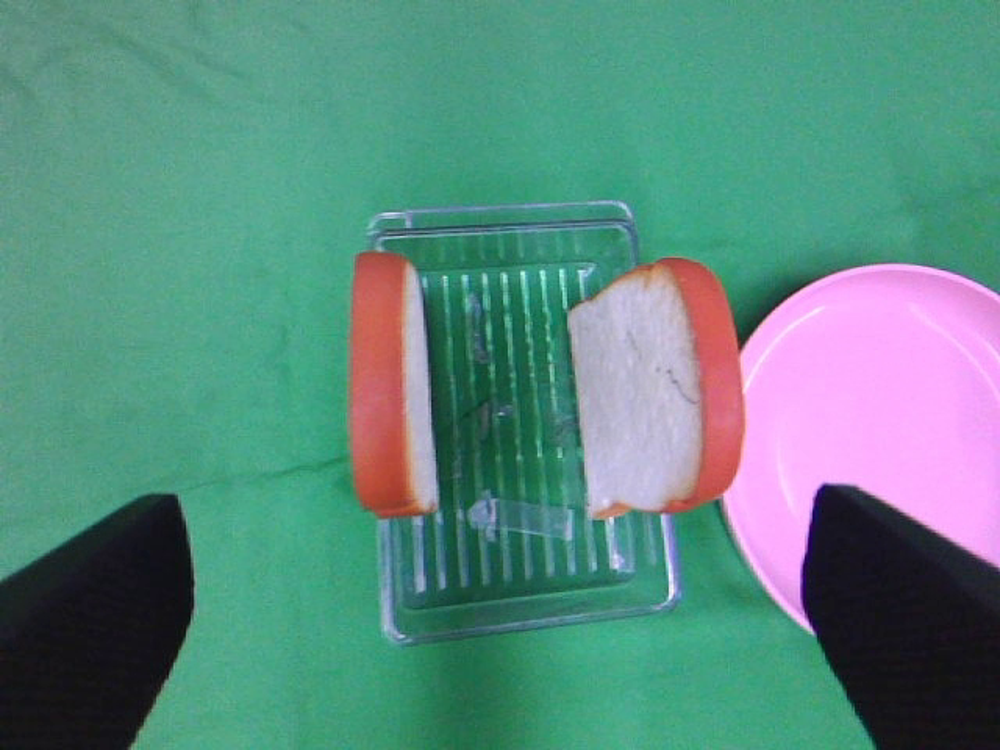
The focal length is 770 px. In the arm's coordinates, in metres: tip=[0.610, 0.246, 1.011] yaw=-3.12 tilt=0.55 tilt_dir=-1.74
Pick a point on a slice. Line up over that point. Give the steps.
Slice: pixel (391, 375)
Where the gripper would land: (431, 502)
Gap right in the picture ≈ -0.017 m
Gap up in the picture ≈ 0.044 m
Picture right, in the arm's axes = (cos(yaw), sin(yaw)) = (cos(-3.12), sin(-3.12)) = (-1.000, -0.022)
Picture up, in the arm's axes = (-sin(yaw), cos(yaw)) = (0.022, -1.000)
Move = gap right × picture right + gap up × picture up = -0.017 × (-1.000, -0.022) + 0.044 × (0.022, -1.000) = (0.018, -0.044) m
Target = tip + move = (0.610, 0.246) + (0.018, -0.044) = (0.628, 0.202) m
Distance to move = √(0.018² + (-0.044)²) = 0.048 m
Lined up before moving (within 0.02 m)? 0.048 ≥ 0.02, so no
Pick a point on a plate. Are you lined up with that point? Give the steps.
Plate: pixel (872, 367)
Where the gripper would land: (431, 502)
Gap right in the picture ≈ 0.248 m
Gap up in the picture ≈ 0.073 m
Picture right, in the arm's axes = (cos(yaw), sin(yaw)) = (cos(-3.12), sin(-3.12)) = (-1.000, -0.022)
Picture up, in the arm's axes = (-sin(yaw), cos(yaw)) = (0.022, -1.000)
Move = gap right × picture right + gap up × picture up = 0.248 × (-1.000, -0.022) + 0.073 × (0.022, -1.000) = (-0.246, -0.078) m
Target = tip + move = (0.610, 0.246) + (-0.246, -0.078) = (0.364, 0.168) m
Distance to move = √((-0.246)² + (-0.078)²) = 0.258 m
Lined up (within 0.02 m)? 0.258 ≥ 0.02, so no
